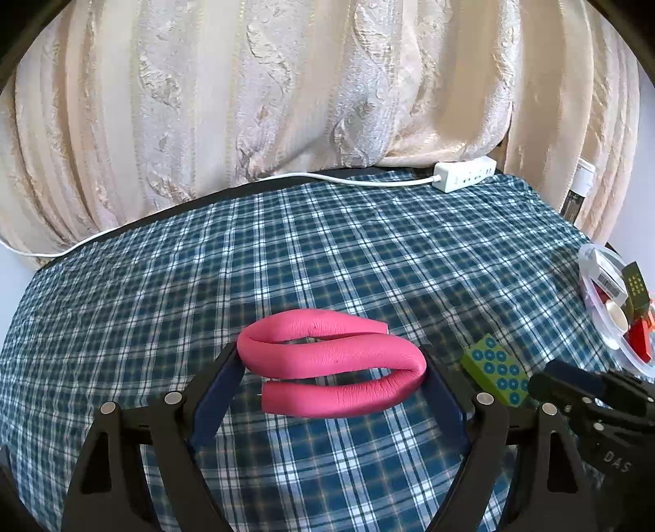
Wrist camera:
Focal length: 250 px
<question>distance from camera to the point at (530,361)? I need it in centimetres.</question>
<answer>15.5 centimetres.</answer>
<question>Which is nearer in depth, the point at (227,349) or the point at (390,215)?</question>
<answer>It looks like the point at (227,349) is nearer.</answer>
<question>Give me the range from the camera to the point at (330,258). I need it in centimetres.</question>
<answer>25.9 centimetres, roughly.</answer>
<question>Am I right that the point at (493,196) is closer to the camera than the point at (267,473), or not?</question>
<answer>No</answer>
<question>Tell me the distance from the camera to the point at (496,275). I need it in centimetres.</question>
<answer>Depth: 22.8 centimetres.</answer>
<question>How far does the point at (267,473) sit from the point at (390,215)? I need it in centimetres.</question>
<answer>They're about 30.7 centimetres apart.</answer>
